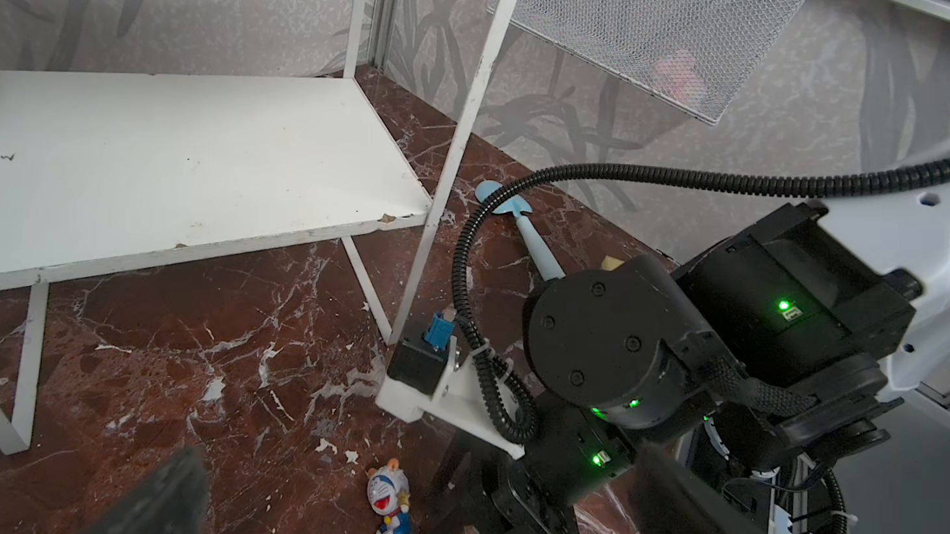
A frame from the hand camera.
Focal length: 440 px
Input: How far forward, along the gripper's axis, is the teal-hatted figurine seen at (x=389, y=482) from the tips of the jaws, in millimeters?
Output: approximately 148 millimeters
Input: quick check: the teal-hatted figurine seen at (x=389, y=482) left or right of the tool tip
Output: left
